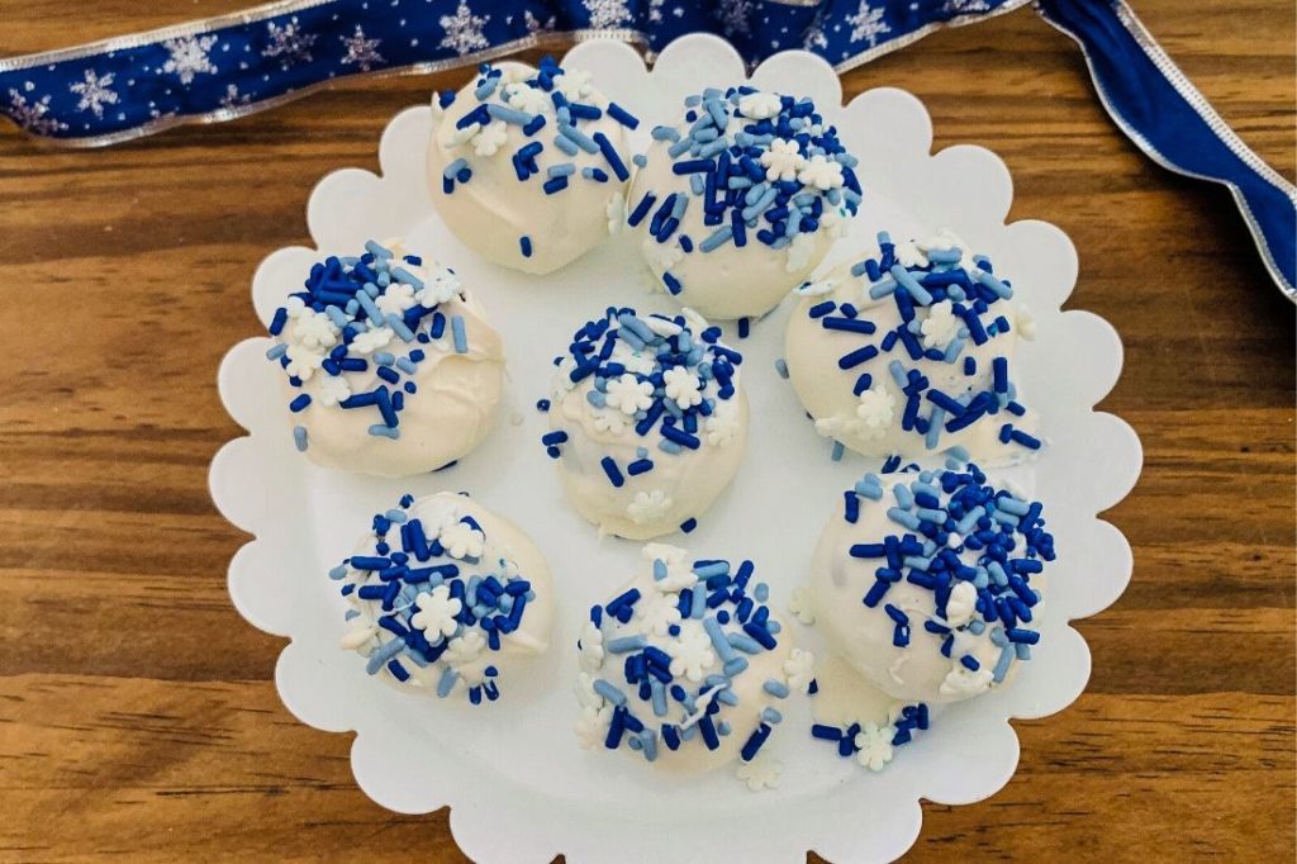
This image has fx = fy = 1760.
How wide is the round dessert ball seen at x=912, y=355 where the fingers would close on it in cm? 3.9
please estimate depth for the round dessert ball seen at x=912, y=355
Answer in cm. 29.5
